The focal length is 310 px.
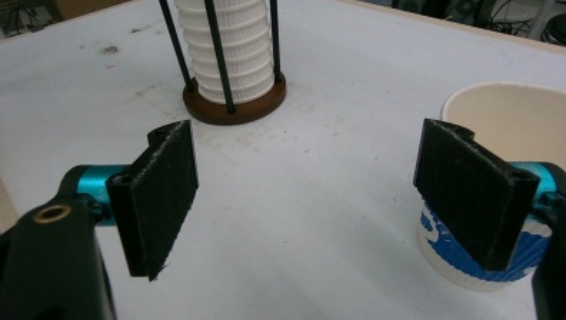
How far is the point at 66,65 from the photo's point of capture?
1.332 ft

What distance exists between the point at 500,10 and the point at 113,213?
8.463ft

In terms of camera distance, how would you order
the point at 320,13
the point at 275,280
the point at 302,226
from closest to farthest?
the point at 275,280 < the point at 302,226 < the point at 320,13

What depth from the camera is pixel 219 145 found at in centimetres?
27.2

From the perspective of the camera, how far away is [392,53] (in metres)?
0.373

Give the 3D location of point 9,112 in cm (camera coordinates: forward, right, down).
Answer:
(33.2, -29.7, -5.2)

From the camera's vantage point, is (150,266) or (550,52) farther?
(550,52)

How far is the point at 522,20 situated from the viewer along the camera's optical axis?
1827mm

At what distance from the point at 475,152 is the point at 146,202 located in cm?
8.6

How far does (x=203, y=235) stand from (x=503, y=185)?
6.95 inches

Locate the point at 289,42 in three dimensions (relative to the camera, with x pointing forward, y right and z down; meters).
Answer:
(0.413, 0.009, -0.158)

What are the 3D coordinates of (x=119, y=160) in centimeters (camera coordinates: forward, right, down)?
(26.5, -14.0, 0.1)

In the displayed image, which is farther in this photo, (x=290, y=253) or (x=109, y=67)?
(x=109, y=67)

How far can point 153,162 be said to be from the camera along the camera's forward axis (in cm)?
8.0

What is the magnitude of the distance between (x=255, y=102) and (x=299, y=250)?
0.505ft

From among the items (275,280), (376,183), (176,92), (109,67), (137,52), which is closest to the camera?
(275,280)

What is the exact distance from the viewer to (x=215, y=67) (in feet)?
0.880

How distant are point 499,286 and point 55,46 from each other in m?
0.586

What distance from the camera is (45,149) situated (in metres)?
0.283

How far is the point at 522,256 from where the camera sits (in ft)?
0.464

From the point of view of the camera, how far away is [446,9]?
1522mm

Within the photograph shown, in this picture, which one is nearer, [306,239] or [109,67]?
[306,239]

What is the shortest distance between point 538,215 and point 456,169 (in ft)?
0.071
